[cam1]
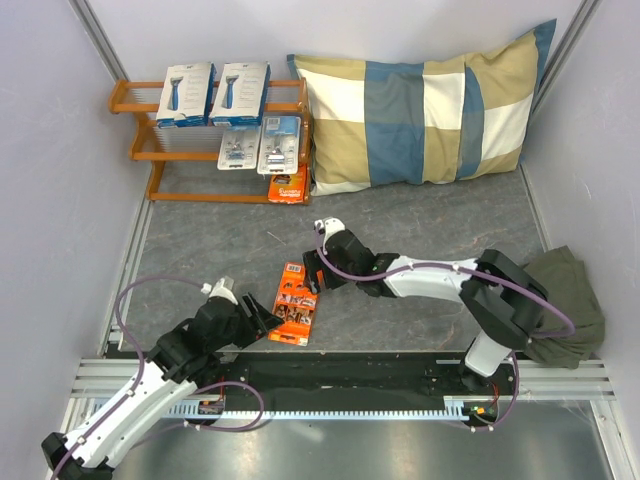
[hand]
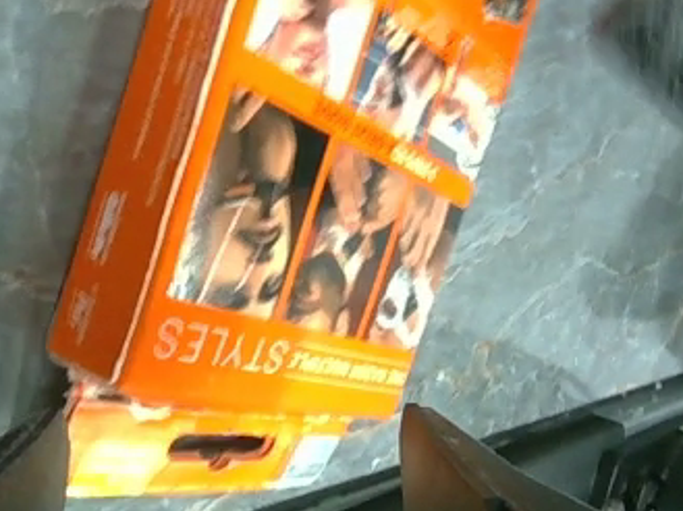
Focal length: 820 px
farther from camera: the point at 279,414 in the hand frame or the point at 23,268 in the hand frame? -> It's the point at 279,414 in the hand frame.
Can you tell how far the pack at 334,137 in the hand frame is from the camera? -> It's roughly 0.170 m from the lens.
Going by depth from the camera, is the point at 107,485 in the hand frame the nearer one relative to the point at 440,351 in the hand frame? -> yes
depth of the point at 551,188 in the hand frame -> Around 0.319 m.
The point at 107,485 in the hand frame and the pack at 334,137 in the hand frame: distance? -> Estimated: 0.086 m.
